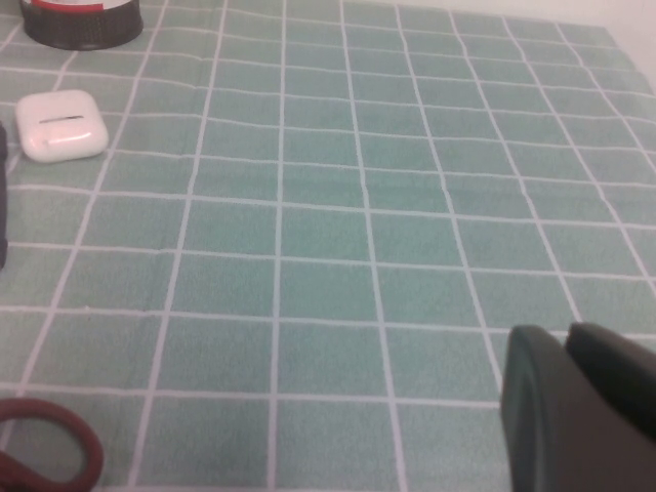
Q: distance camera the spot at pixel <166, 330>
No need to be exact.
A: 30 cm
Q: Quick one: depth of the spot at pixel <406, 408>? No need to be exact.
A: 28 cm
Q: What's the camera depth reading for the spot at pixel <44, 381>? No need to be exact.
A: 28 cm
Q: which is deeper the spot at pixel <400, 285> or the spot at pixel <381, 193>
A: the spot at pixel <381, 193>
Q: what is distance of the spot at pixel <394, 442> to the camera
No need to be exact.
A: 27 cm
